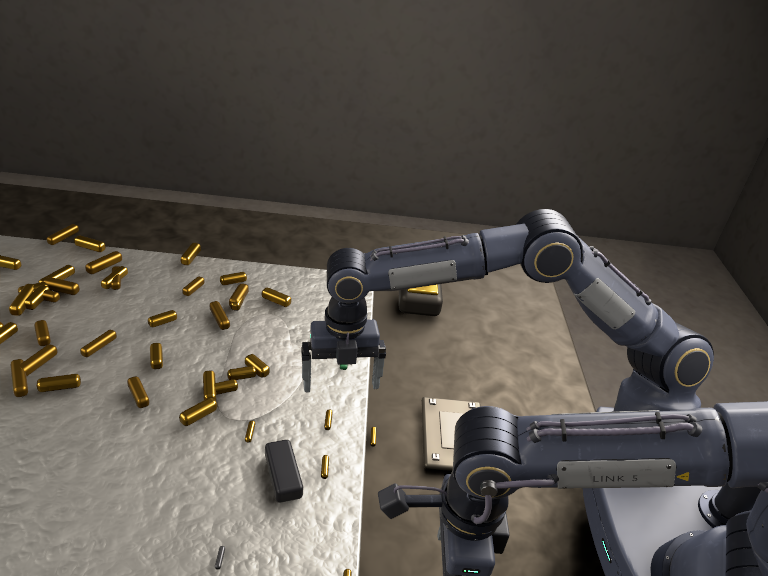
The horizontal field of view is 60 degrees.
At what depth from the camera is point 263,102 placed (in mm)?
3225

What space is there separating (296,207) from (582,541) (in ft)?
8.577

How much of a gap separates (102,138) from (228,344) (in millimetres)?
2309

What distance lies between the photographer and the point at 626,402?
1.175m

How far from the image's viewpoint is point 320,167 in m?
3.422

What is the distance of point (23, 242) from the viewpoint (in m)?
1.735

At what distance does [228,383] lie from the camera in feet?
4.501

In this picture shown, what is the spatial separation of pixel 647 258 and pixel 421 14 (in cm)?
172.1

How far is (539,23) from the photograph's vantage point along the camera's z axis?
2.988 meters

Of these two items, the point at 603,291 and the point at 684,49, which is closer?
the point at 603,291

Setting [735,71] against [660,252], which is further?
[660,252]

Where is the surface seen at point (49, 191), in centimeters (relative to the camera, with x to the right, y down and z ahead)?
(-100.4, -29.0, 198.3)

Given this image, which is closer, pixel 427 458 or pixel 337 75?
pixel 427 458

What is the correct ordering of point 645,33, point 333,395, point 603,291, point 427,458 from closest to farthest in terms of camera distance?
point 603,291 < point 427,458 < point 333,395 < point 645,33

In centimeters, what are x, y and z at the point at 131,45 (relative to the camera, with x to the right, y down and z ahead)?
(-117.6, -112.9, 307.8)

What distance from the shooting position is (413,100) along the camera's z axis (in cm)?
320.6

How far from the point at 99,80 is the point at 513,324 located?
249.6 cm

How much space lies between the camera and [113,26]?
9.939 feet

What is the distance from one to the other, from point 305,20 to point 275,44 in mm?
181

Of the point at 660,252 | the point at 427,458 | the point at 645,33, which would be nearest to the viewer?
the point at 427,458

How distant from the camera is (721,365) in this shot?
2.844 meters

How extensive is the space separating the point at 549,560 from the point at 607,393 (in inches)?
61.55

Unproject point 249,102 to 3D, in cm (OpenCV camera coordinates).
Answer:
(-65.7, -90.5, 322.7)
